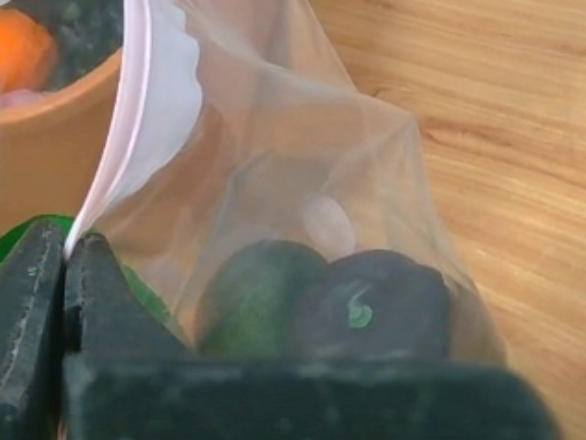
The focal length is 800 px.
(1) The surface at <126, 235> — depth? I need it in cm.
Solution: 15.2 cm
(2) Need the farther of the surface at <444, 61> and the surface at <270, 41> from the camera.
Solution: The surface at <444, 61>
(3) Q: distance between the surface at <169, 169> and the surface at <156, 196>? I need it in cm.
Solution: 0.7 cm
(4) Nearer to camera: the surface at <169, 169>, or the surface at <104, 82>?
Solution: The surface at <169, 169>
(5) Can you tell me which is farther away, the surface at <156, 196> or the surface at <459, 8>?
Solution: The surface at <459, 8>
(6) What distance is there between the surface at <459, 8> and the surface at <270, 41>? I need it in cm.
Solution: 36.4 cm
